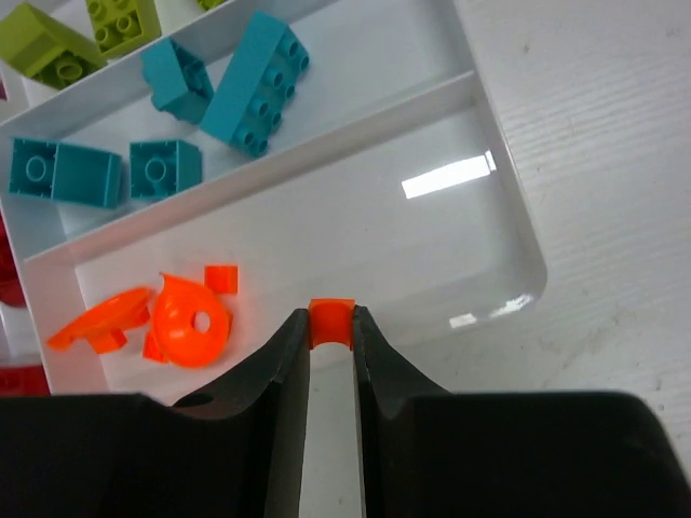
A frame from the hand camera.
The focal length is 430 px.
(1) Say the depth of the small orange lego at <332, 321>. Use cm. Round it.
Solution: 15 centimeters.
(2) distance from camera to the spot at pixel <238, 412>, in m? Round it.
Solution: 0.06 meters.
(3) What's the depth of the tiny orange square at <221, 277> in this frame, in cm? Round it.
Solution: 24 centimeters.
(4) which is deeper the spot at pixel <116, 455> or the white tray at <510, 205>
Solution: The white tray at <510, 205>.
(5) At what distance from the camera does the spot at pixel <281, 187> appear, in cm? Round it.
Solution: 23 centimeters.
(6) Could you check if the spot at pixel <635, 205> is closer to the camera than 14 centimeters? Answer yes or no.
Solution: No.
